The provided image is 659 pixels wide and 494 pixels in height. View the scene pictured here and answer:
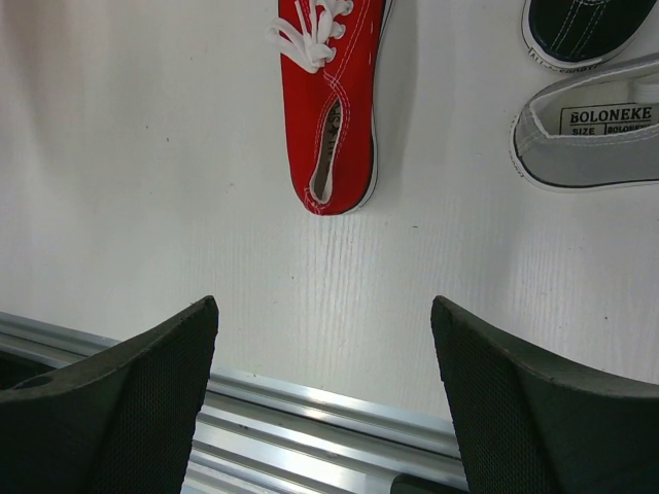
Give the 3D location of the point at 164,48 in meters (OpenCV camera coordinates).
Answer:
(-0.151, -0.185, 0.368)

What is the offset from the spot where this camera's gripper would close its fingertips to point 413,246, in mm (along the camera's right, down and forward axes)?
(66, -22, 150)

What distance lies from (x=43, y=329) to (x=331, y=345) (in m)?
0.363

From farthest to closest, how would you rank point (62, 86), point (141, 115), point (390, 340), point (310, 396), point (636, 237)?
point (62, 86) → point (141, 115) → point (310, 396) → point (390, 340) → point (636, 237)

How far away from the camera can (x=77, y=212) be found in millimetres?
429

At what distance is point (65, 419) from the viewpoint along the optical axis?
0.063 m

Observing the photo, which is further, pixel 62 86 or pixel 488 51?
pixel 62 86

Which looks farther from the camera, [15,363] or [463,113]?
[15,363]

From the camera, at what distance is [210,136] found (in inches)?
14.06

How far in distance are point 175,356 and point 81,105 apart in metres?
0.414

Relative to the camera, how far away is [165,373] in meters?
0.100

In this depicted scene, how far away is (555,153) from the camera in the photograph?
0.205 metres

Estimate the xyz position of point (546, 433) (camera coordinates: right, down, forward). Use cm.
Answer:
(3.8, 3.2, 6.9)

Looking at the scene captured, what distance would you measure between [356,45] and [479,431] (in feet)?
0.742

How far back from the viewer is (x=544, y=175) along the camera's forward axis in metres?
0.235

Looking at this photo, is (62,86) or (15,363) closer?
(62,86)

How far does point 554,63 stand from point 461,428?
0.724ft

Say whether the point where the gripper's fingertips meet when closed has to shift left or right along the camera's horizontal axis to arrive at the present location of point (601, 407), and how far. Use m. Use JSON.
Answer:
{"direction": "right", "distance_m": 0.040}

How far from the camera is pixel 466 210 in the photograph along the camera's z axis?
282 millimetres

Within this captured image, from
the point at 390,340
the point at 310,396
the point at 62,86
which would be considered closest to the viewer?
the point at 390,340

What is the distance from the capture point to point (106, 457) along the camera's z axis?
0.242ft

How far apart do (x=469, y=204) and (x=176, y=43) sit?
0.966ft

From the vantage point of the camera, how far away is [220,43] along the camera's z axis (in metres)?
0.345

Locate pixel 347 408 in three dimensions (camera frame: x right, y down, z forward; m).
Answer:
(0.017, 0.133, 0.333)

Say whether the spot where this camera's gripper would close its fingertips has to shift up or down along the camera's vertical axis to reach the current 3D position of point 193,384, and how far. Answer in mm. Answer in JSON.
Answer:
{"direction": "down", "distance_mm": 20}

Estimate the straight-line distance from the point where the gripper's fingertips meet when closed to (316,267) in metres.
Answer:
0.180
